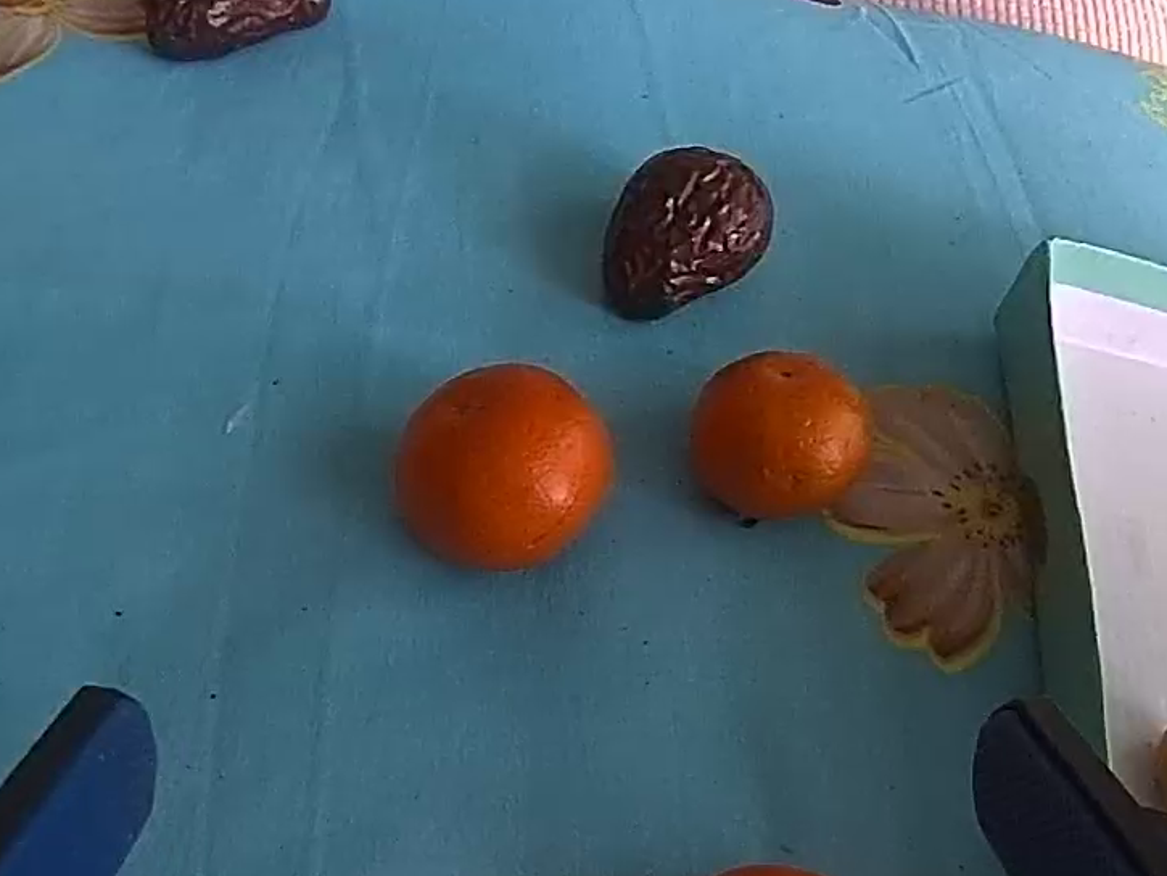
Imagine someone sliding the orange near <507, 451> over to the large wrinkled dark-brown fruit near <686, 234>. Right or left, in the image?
right
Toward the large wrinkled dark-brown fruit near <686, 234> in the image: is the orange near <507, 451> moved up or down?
up
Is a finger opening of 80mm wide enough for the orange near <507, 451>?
yes
